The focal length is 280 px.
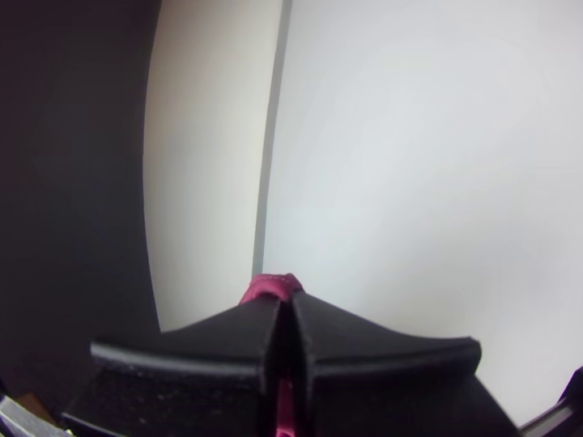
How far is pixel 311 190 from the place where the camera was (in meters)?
0.57

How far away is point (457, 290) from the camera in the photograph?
0.44 metres

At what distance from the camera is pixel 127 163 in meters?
0.86

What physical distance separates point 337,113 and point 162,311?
1062 mm

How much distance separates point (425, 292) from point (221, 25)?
79.4cm

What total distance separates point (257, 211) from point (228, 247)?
15.2cm

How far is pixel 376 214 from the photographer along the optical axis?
504 mm

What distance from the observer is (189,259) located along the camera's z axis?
0.86m

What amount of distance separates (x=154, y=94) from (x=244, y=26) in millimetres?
434

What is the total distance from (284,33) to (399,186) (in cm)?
40.5

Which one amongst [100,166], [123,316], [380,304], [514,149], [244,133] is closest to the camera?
[514,149]

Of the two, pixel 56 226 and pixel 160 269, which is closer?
pixel 56 226

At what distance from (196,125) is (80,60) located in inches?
18.78

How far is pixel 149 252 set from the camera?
1021mm

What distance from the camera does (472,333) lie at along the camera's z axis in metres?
0.43

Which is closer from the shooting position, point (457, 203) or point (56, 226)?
point (457, 203)

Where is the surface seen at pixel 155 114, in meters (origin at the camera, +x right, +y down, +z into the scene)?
(-0.454, -0.354, 0.817)

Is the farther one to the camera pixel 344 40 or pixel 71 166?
pixel 71 166

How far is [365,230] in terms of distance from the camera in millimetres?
522

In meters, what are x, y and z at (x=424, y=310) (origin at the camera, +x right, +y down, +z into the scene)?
(0.261, 0.178, 0.480)

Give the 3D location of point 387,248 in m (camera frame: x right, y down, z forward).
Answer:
(0.181, 0.057, 0.504)

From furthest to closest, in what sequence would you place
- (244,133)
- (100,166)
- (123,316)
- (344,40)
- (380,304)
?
(123,316) → (100,166) → (244,133) → (380,304) → (344,40)

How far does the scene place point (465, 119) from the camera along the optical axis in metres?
0.38
